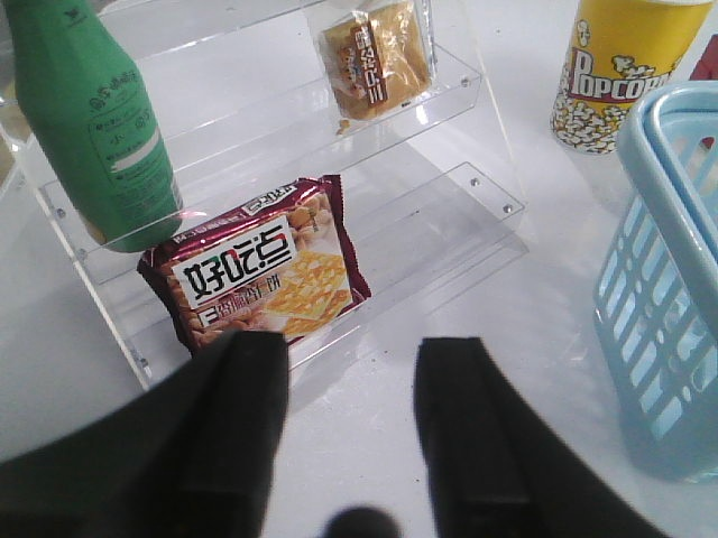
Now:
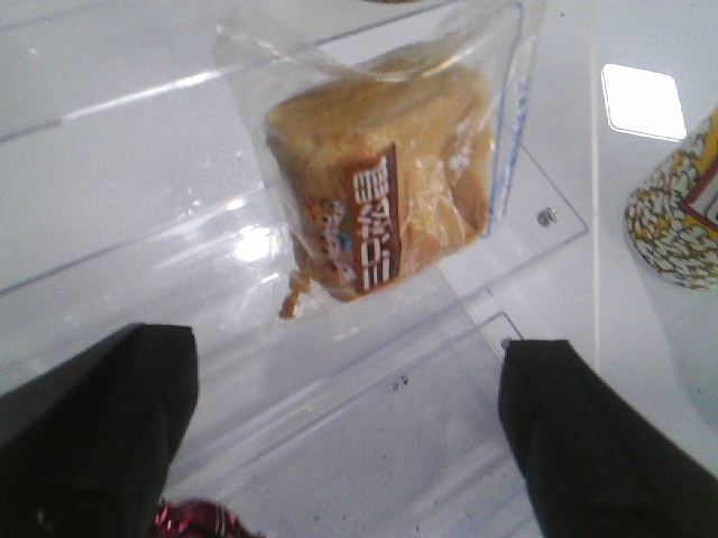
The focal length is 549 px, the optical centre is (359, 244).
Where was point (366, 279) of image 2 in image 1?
[371, 96]
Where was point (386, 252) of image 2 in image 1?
[377, 80]
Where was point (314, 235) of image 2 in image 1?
[344, 70]
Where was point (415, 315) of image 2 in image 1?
[420, 185]
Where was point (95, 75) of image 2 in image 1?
[218, 98]
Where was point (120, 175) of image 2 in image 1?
[239, 140]
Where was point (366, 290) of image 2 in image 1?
[373, 104]
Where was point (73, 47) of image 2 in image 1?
[204, 87]
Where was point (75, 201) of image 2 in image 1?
[217, 153]
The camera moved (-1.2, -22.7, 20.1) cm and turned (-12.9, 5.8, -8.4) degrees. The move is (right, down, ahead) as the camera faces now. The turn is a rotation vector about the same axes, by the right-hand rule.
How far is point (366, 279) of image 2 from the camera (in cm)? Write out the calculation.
Match in image 1: (371, 96)
Lens distortion: small
Without the rotation = (371, 96) rotated by (12.9, -5.8, 8.4) degrees = (347, -48)
Parallax in y = -48 − 279 = -327 px
Pixels from centre = -48 − 244 = -292 px
Depth = (focal length × move down − pixels from centre × move ahead) / parallax = (549 × (-22.7) − (-292) × 20.1) / (-327) = (-12462.3 − (-5869.2)) / (-327) = -6593.1 / (-327) = 20.2 cm
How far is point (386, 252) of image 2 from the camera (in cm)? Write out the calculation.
Match in image 1: (377, 80)
Lens distortion: small
Without the rotation = (377, 80) rotated by (12.9, -5.8, 8.4) degrees = (356, -66)
Parallax in y = -66 − 252 = -318 px
Pixels from centre = -66 − 244 = -310 px
Depth = (focal length × move down − pixels from centre × move ahead) / parallax = (549 × (-22.7) − (-310) × 20.1) / (-318) = (-12462.3 − (-6231)) / (-318) = -6231.3 / (-318) = 19.6 cm
